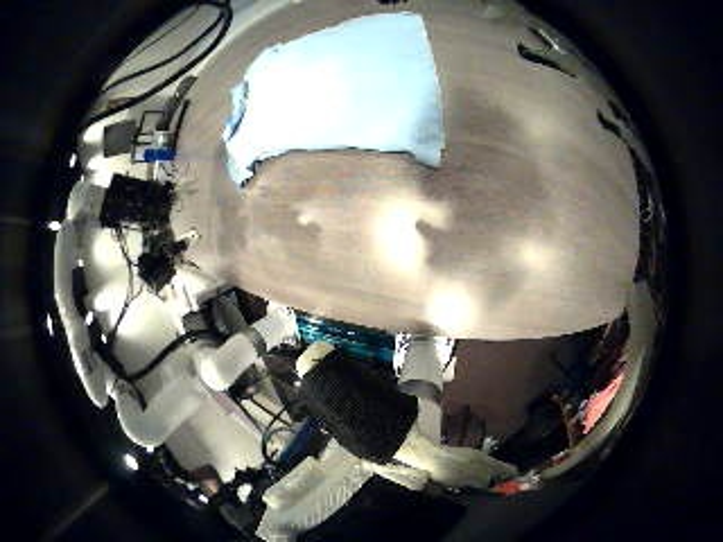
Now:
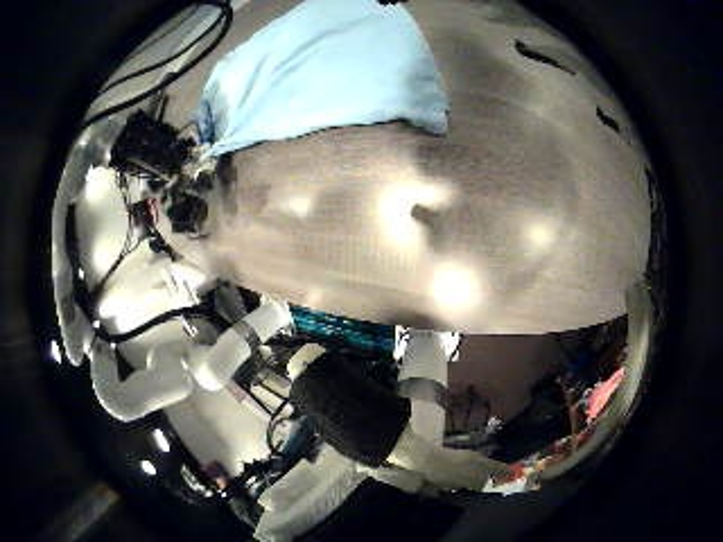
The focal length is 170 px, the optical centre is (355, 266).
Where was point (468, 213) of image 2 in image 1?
[466, 228]
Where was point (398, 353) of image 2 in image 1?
[398, 360]
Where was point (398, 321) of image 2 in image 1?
[399, 328]
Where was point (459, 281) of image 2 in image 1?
[455, 289]
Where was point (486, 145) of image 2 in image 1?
[478, 166]
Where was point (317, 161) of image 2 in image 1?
[324, 179]
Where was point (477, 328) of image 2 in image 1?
[474, 333]
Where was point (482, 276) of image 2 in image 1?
[478, 286]
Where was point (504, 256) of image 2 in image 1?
[499, 267]
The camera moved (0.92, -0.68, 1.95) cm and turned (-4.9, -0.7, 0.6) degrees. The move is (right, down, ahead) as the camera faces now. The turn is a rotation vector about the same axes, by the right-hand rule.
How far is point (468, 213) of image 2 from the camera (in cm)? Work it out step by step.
Same point in image 1: (466, 228)
Lens distortion: too large to triangulate
Estimated depth ≈ 16.9 cm
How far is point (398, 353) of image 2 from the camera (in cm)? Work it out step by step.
Same point in image 1: (398, 360)
Lens distortion: too large to triangulate
Estimated depth ≈ 40.4 cm
